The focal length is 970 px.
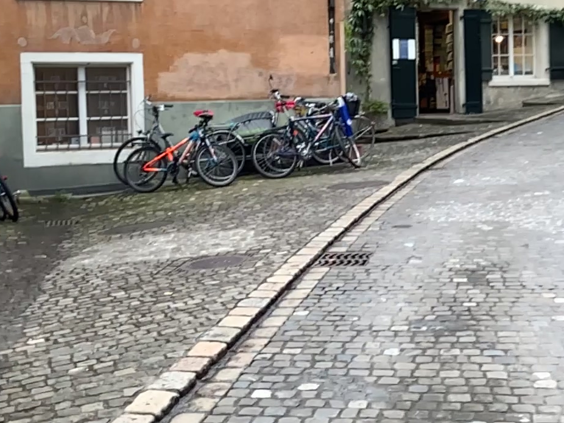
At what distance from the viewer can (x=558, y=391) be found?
4024 mm

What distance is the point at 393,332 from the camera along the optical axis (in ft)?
16.4

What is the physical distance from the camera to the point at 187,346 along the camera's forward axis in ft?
15.9

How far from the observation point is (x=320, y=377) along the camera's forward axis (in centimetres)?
435
